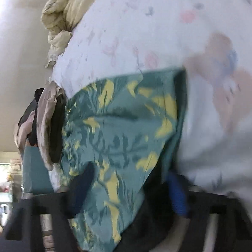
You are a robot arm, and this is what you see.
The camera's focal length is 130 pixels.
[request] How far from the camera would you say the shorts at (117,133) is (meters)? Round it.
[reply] approx. 0.16 meters
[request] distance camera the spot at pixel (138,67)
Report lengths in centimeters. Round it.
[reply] approx. 14 centimeters
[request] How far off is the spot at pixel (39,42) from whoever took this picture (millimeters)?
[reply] approx. 975 millimeters
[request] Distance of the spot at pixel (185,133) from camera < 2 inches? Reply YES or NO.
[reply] NO
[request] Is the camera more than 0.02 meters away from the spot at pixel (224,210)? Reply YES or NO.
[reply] YES
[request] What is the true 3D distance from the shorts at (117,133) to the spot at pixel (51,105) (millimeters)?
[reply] approx. 313 millimeters
